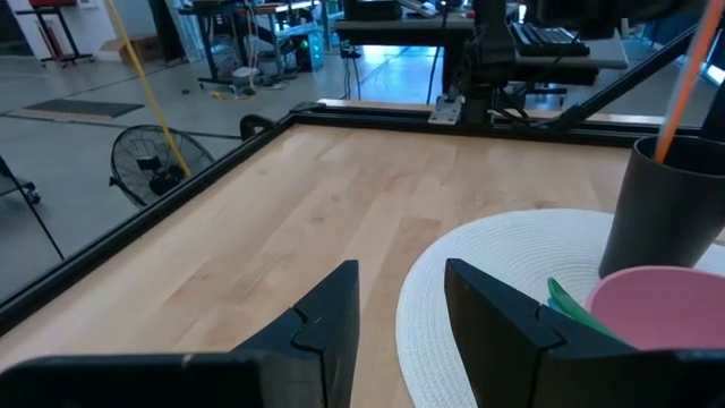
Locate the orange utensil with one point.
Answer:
[682,78]

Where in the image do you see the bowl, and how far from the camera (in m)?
(668, 312), 0.256 m

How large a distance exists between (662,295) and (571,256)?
0.126 m

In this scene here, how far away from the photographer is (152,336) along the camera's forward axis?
1.056 feet

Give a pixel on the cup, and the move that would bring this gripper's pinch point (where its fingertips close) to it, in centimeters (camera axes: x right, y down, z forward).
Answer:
(665,215), offset (21.3, -1.3, 16.1)

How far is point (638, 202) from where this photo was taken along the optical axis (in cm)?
28.6

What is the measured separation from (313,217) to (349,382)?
1.289ft

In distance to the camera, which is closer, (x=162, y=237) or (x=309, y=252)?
(x=309, y=252)

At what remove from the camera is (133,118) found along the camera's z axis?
3.806 m

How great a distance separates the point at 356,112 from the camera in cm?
77.6

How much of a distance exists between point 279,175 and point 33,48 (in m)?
7.272

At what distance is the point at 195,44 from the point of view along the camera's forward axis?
5.321 meters

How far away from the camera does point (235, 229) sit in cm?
45.7

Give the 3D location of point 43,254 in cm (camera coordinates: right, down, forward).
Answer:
(-171.8, 24.6, 193.9)

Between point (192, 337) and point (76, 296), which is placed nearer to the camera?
point (192, 337)

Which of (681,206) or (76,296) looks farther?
(76,296)

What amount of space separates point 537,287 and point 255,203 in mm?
364

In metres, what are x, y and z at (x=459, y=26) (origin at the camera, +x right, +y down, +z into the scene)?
(0.248, -0.481, 0.967)

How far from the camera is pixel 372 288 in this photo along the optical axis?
35.9cm

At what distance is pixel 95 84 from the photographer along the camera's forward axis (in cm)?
499.0
